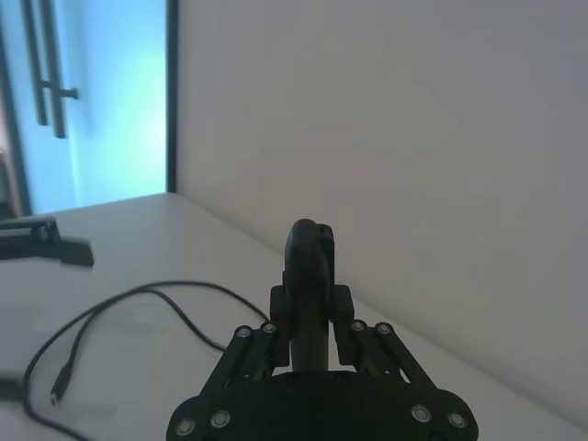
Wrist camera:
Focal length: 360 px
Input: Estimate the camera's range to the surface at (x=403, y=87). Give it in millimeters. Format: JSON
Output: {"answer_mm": 454}
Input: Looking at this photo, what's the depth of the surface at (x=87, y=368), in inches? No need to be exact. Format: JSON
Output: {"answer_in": 14}
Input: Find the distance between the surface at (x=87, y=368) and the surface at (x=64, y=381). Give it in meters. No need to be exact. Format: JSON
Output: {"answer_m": 0.02}
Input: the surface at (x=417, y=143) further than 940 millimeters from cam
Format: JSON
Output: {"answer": false}
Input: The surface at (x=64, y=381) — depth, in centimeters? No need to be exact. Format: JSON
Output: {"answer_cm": 33}
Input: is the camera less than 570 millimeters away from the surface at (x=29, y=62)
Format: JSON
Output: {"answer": false}
